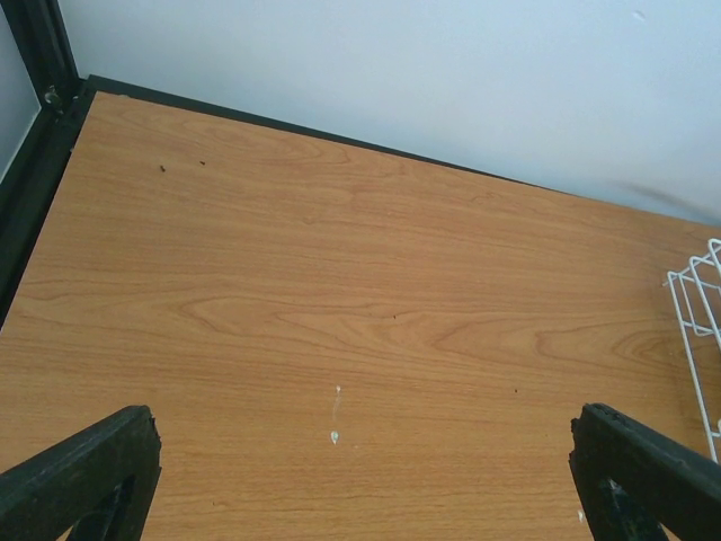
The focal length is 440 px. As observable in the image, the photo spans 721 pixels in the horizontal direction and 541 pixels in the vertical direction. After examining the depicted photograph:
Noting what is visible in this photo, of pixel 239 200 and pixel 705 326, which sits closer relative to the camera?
pixel 239 200

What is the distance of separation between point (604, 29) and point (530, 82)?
0.229ft

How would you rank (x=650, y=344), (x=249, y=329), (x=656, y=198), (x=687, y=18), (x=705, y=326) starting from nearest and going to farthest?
1. (x=249, y=329)
2. (x=687, y=18)
3. (x=650, y=344)
4. (x=705, y=326)
5. (x=656, y=198)

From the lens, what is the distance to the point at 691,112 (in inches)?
17.45

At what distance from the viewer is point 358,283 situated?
1.246ft

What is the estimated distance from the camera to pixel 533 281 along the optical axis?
44.5 cm

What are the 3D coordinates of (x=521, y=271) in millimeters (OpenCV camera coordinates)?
(167, -1, 447)

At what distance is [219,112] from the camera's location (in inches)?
17.36

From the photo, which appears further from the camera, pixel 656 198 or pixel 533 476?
pixel 656 198

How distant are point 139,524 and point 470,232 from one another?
0.407 metres

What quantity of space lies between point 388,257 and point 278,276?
0.337 ft

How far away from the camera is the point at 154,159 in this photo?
0.374 m

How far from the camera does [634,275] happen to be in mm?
501

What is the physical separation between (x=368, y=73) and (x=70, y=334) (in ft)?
1.074

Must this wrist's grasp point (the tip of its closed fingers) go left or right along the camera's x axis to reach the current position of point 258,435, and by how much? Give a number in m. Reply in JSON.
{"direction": "left", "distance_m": 0.068}

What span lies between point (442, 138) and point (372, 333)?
24.4 cm

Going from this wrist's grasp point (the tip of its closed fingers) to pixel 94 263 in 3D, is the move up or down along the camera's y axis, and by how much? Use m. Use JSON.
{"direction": "up", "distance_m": 0.041}

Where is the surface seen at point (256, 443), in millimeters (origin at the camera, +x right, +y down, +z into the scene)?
(-67, 115, 294)

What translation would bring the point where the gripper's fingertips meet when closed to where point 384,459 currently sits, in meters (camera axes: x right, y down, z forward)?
(0.019, 0.100, 0.220)

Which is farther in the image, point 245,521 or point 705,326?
point 705,326

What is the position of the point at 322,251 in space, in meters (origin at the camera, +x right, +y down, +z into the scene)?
(-0.029, -0.017, 0.384)

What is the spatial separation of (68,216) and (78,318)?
0.274 feet

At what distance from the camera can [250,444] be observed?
0.293 m

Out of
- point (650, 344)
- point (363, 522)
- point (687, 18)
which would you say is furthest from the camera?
point (650, 344)

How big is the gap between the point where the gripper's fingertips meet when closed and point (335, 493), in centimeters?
23.0

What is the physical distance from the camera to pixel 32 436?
0.847 ft

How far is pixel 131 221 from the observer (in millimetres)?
341
